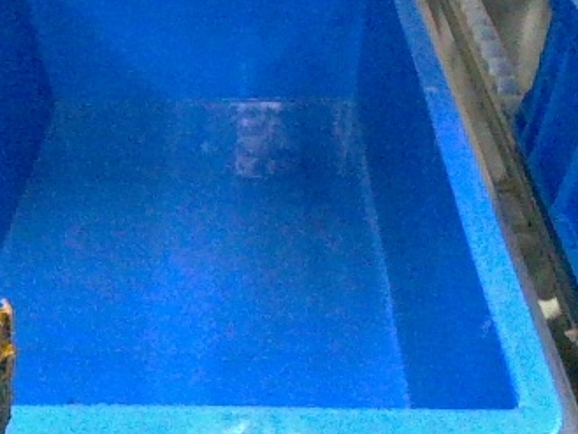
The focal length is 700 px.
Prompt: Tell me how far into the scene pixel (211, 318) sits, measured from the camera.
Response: By my estimate, pixel (211, 318) is 52.7 cm from the camera.

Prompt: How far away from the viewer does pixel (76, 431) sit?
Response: From where the picture was taken, pixel (76, 431) is about 27.0 cm away.

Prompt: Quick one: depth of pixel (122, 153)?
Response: The picture puts pixel (122, 153) at a depth of 67.9 cm.

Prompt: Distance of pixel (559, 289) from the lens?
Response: From where the picture was taken, pixel (559, 289) is about 51.6 cm away.

